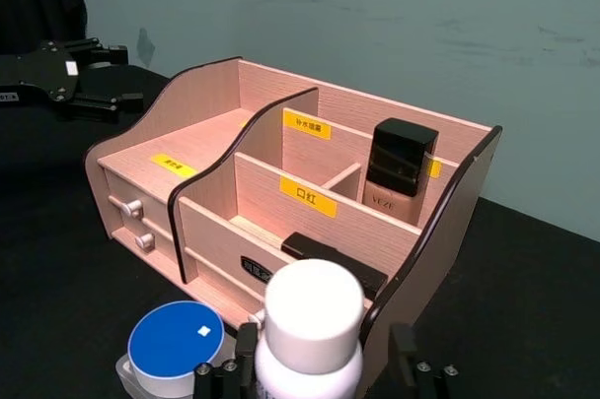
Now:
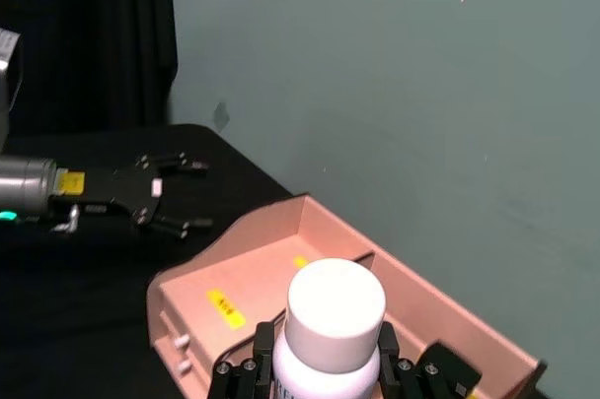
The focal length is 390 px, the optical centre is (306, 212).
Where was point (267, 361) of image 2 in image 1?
on the gripper
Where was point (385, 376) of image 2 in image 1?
on the gripper
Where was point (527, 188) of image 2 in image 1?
[458, 0]
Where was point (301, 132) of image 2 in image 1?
[228, 31]
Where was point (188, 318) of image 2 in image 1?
[135, 178]
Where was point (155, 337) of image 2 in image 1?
[111, 228]
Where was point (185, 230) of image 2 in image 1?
[113, 104]
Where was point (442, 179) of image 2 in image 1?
[376, 25]
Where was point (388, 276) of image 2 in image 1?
[336, 106]
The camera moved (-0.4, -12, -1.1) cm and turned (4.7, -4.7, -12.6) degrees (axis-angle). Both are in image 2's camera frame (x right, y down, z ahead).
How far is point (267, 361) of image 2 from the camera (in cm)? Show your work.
In image 1: it moves with the camera, so can't triangulate
Depth by eye ~ 14.4 cm
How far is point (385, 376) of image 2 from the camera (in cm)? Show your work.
In image 1: it moves with the camera, so can't triangulate
Depth by eye ~ 14.0 cm
